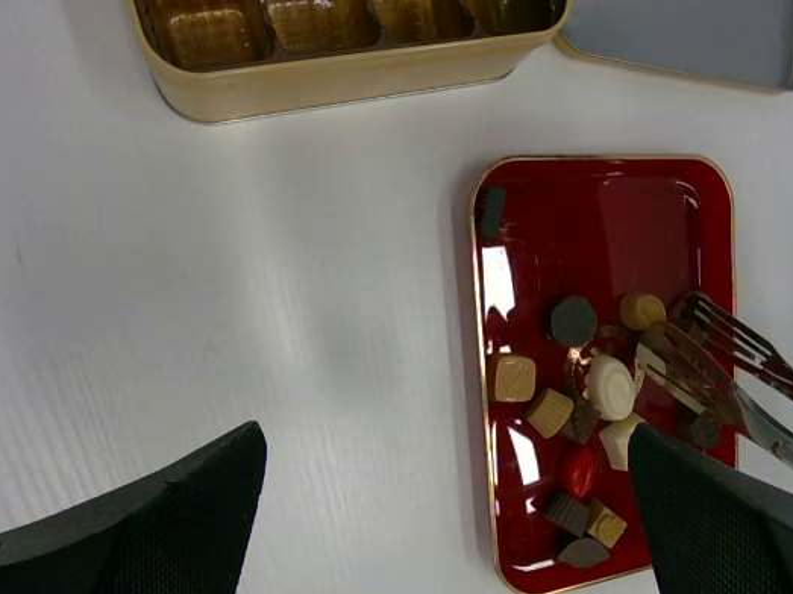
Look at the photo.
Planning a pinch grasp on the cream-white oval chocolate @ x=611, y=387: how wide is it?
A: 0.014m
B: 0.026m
B
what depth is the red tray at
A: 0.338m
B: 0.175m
A
